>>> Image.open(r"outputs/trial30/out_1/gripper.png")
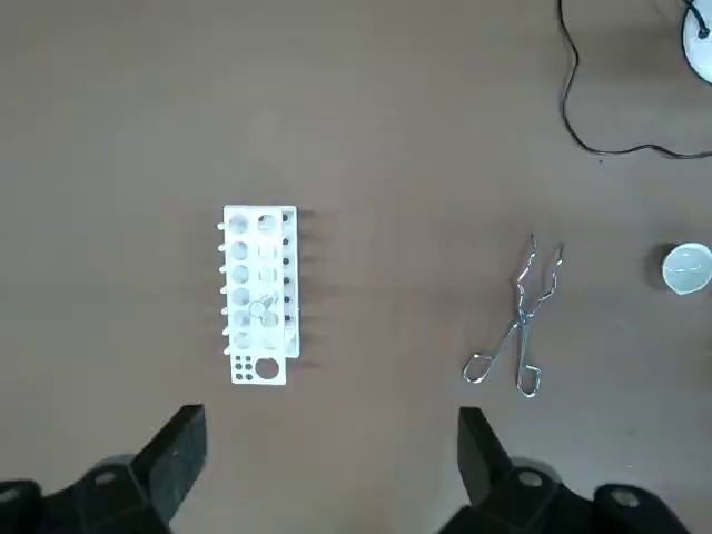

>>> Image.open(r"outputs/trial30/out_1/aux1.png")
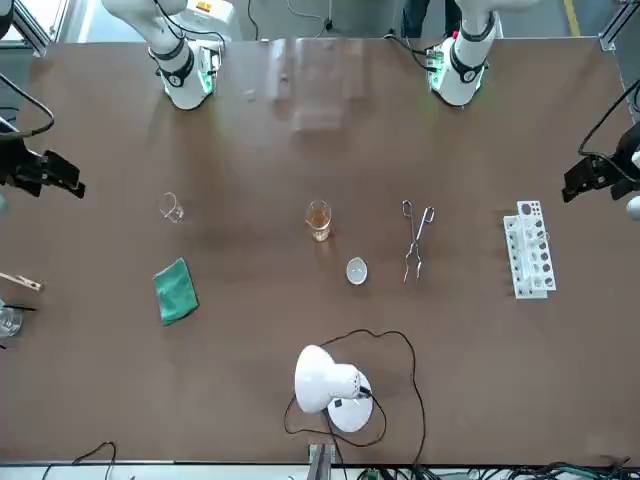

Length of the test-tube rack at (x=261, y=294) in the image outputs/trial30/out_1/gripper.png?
about 22.5cm
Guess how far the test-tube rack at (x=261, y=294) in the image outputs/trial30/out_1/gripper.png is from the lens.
about 52.8cm
